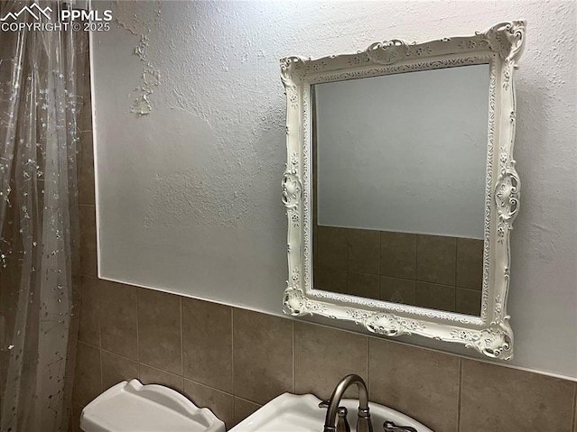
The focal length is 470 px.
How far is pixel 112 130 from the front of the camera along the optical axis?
183cm

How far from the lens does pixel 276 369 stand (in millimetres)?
1439

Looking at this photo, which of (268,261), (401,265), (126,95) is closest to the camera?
(401,265)

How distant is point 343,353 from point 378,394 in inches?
5.6

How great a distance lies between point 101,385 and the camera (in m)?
1.96

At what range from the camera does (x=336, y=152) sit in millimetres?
1257

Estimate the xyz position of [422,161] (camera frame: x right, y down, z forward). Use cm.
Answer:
(33, -13, 115)

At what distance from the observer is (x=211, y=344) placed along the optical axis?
1594mm

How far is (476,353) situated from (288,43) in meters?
0.97

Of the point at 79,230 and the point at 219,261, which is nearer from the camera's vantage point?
the point at 219,261

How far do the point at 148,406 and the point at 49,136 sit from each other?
1.05 m

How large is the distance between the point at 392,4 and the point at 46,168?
4.33 ft

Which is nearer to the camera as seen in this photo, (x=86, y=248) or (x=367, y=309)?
(x=367, y=309)

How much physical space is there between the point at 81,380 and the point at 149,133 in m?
1.14

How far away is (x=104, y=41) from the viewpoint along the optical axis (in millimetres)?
1823

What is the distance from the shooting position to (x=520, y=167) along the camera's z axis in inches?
40.7

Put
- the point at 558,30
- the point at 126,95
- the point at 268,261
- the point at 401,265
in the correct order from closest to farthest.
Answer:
1. the point at 558,30
2. the point at 401,265
3. the point at 268,261
4. the point at 126,95

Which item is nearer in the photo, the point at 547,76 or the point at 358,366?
the point at 547,76

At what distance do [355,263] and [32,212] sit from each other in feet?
3.93

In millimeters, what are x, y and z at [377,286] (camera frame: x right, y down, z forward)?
(231, 182, 1204)

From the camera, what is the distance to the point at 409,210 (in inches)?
46.2

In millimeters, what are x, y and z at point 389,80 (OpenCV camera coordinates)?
(249, -334, 1150)

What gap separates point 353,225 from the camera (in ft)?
4.13
